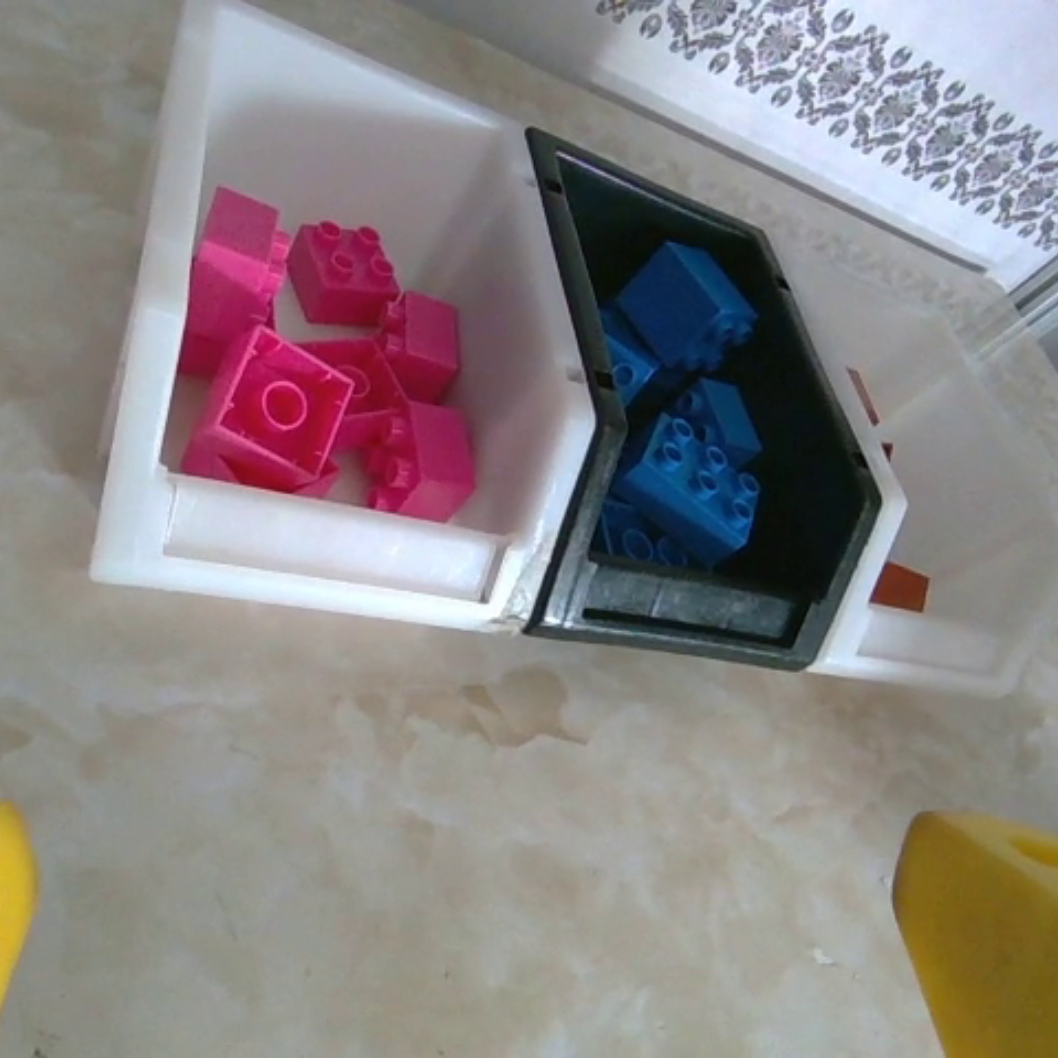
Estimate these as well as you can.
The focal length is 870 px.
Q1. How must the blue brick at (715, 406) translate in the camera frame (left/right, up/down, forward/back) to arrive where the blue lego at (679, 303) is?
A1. Left by 1.1cm, then up by 4.2cm, then forward by 0.9cm

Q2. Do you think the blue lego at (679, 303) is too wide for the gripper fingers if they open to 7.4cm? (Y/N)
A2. N

